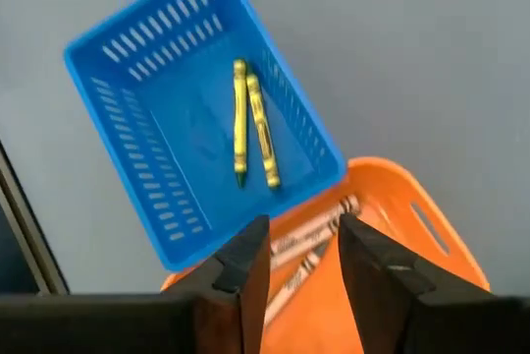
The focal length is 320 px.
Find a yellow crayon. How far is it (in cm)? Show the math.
Position in the image: (261, 122)
Edge pixels: (251, 73), (275, 187)
Size in the image = √((275 - 251)² + (187 - 73)²) = 116 px
True size ≈ 8.1 cm
Depth = focal length · true size / size in the image = 320 · 8.1 / 116 = 22.3 cm
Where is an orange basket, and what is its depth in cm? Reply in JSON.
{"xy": [311, 327], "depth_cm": 20.7}
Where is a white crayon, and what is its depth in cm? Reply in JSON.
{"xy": [309, 264], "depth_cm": 20.7}
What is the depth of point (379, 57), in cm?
22.1
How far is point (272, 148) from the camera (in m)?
0.22
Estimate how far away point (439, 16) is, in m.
0.22
